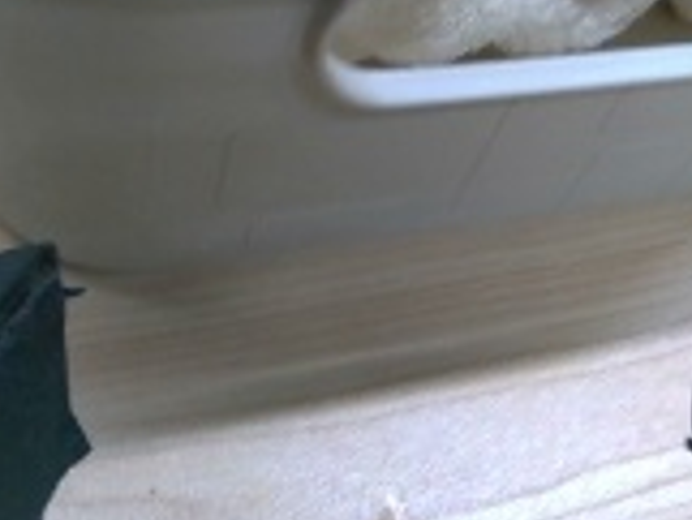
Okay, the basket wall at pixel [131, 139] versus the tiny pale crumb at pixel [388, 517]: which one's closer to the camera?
The nearer one is the basket wall.
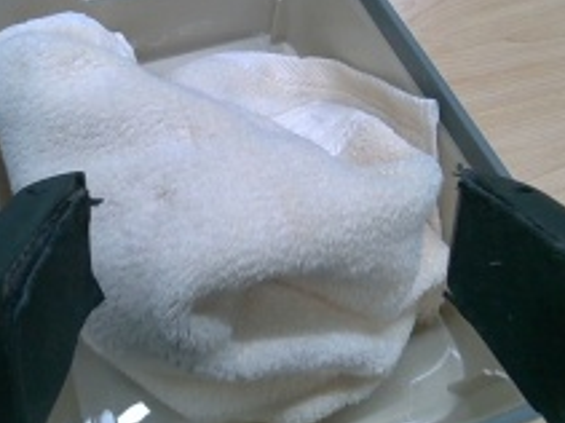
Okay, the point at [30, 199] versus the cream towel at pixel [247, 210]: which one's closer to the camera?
The nearer one is the point at [30, 199].
